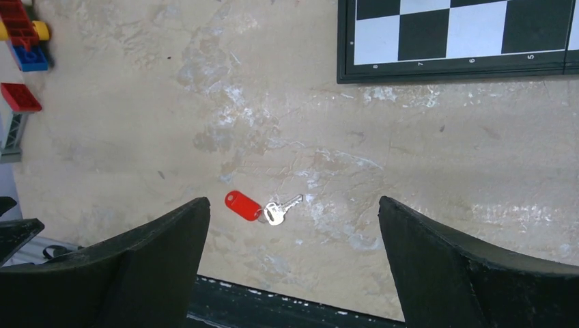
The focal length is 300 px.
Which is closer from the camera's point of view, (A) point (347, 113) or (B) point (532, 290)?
(B) point (532, 290)

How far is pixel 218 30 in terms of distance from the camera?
33.2cm

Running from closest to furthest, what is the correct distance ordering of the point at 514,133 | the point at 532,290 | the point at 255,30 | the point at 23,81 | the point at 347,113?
the point at 532,290, the point at 514,133, the point at 347,113, the point at 255,30, the point at 23,81

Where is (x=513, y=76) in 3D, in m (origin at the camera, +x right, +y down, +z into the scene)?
(0.159, -0.067, 0.213)

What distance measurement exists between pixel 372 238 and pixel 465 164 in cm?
11.0

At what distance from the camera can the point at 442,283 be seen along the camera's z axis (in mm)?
82

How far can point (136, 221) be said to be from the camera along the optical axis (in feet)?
1.494

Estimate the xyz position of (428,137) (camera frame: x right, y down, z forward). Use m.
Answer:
(0.117, -0.027, 0.259)

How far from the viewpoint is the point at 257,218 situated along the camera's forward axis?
350mm

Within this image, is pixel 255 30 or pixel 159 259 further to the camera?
pixel 255 30

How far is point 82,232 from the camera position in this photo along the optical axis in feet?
1.729

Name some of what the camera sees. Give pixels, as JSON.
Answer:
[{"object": "keyring", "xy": [265, 214]}]

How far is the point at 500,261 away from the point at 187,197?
0.381m

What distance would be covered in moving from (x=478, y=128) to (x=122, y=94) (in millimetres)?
441

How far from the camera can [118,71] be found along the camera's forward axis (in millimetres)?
415

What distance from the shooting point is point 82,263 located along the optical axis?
6.2cm

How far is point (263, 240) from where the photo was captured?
356 mm

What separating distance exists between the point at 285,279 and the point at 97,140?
0.365 metres
